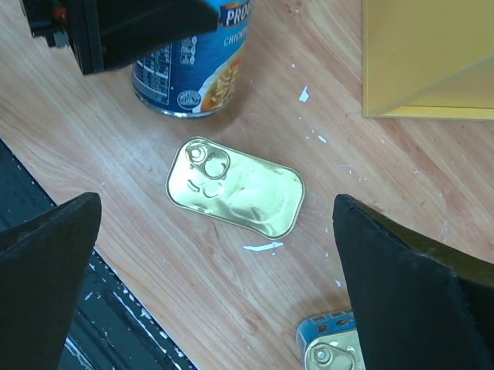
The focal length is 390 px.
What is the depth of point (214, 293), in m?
0.332
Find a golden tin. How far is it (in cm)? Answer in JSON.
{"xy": [218, 181], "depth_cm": 29.1}
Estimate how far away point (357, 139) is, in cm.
34.5
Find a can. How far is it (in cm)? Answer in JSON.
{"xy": [187, 78], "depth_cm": 25.6}
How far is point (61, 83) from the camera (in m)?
0.343
